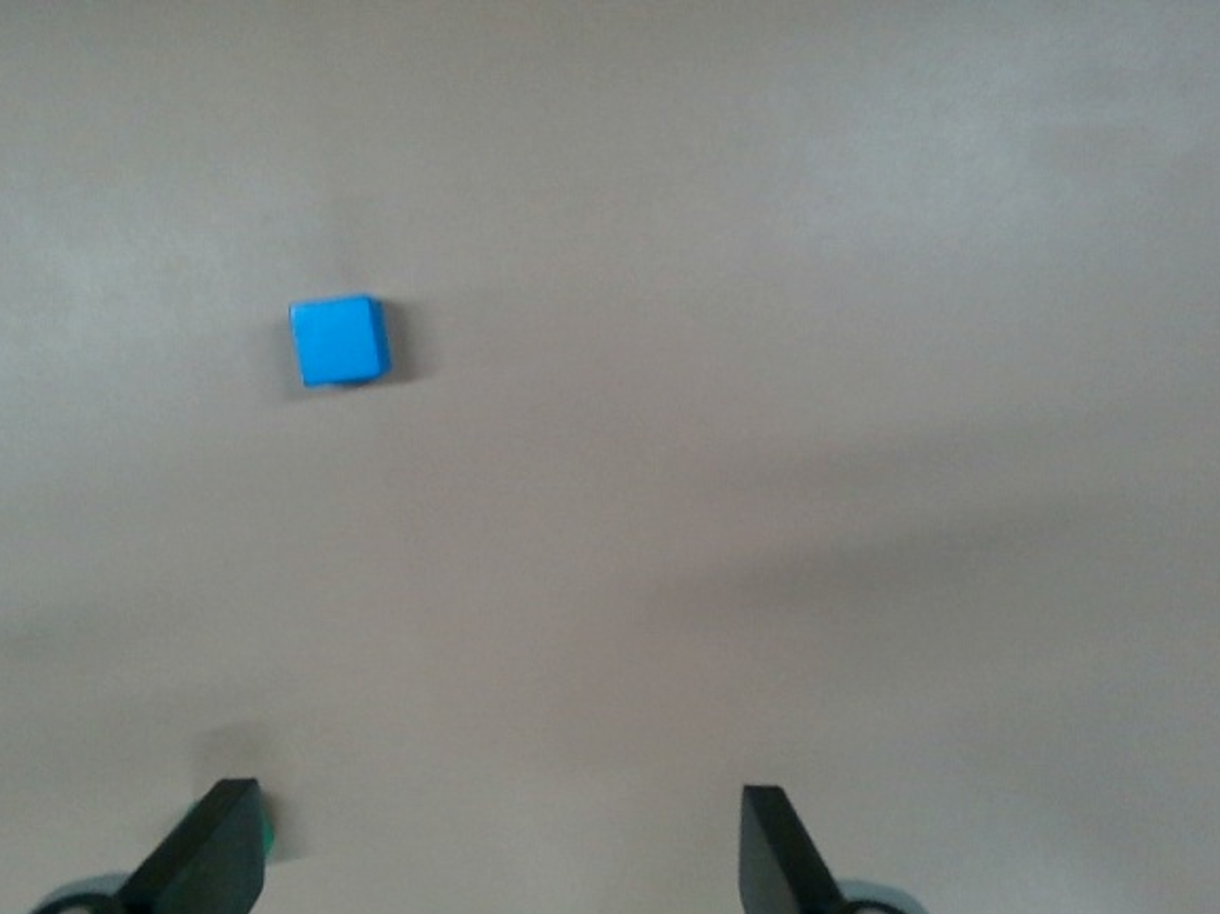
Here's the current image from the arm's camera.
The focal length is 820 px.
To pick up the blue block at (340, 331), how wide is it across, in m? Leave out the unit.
0.053
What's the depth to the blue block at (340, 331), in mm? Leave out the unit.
495
